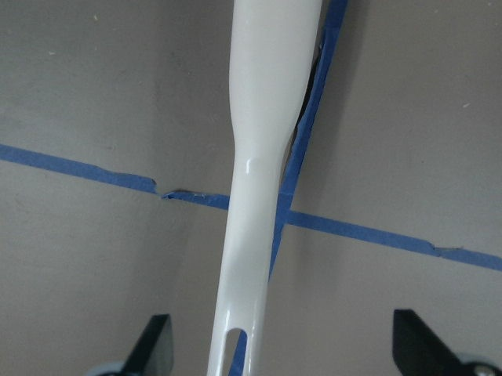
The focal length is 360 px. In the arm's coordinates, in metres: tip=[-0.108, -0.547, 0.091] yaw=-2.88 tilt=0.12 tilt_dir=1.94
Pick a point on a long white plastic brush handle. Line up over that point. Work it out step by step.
Long white plastic brush handle: pixel (274, 31)
Spot straight below the gripper: (269, 245)
Gap right in the image: about 0.001 m
Gap up in the image: about 0.124 m
Image right, in the arm's axes = (cos(yaw), sin(yaw)) = (cos(-2.88), sin(-2.88)) = (-0.966, -0.259)
Image up, in the arm's axes = (-sin(yaw), cos(yaw)) = (0.259, -0.966)
Move = gap right * image right + gap up * image up = 0.001 * (-0.966, -0.259) + 0.124 * (0.259, -0.966) = (0.031, -0.120) m
New position = tip + move = (-0.108, -0.547) + (0.031, -0.120) = (-0.077, -0.667) m
Distance to move = sqrt(0.031^2 + (-0.120)^2) = 0.124 m
Lined up already (within 0.02 m)? 0.124 >= 0.02, so no
